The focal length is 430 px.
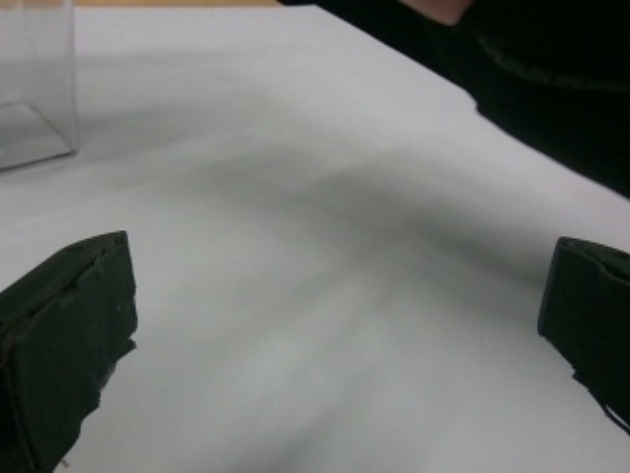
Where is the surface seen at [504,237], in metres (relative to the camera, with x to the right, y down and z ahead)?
(0.135, 0.001, 0.310)

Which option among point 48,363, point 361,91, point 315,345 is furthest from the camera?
point 361,91

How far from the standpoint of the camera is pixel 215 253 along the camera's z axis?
0.21 m

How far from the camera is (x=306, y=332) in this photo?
194 millimetres

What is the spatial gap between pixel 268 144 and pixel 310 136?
0.04 m

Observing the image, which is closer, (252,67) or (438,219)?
(438,219)

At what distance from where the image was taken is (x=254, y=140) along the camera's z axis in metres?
0.30

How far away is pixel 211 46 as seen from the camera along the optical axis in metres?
0.39

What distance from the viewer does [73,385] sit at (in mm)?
66

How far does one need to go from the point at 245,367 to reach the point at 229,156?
0.15m

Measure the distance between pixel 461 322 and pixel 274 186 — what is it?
134 mm

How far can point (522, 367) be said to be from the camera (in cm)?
22.4

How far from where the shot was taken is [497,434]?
7.43 inches

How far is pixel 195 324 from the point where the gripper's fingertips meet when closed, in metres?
0.09

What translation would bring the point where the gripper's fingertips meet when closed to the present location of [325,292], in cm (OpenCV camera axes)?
(0.0, 2.1, 10.1)

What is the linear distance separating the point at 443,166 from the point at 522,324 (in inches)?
6.19

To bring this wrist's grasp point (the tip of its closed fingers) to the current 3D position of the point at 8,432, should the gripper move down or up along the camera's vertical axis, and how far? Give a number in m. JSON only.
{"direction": "down", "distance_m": 0.018}

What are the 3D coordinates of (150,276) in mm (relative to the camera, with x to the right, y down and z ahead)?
(-74, 18, 188)

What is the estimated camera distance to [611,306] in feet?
0.24

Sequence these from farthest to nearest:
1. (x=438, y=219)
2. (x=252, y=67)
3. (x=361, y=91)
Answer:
(x=361, y=91) → (x=252, y=67) → (x=438, y=219)

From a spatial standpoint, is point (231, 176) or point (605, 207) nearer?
point (231, 176)

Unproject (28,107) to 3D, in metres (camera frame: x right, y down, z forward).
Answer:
(-0.133, -0.060, 0.191)

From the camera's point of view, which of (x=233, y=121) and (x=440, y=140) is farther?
(x=440, y=140)

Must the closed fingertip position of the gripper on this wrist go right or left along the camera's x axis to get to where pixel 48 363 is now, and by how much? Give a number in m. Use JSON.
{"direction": "left", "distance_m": 0.043}

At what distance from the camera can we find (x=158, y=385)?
15.5 centimetres

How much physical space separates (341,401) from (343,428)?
1.1cm

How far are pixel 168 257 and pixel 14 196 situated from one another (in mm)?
78
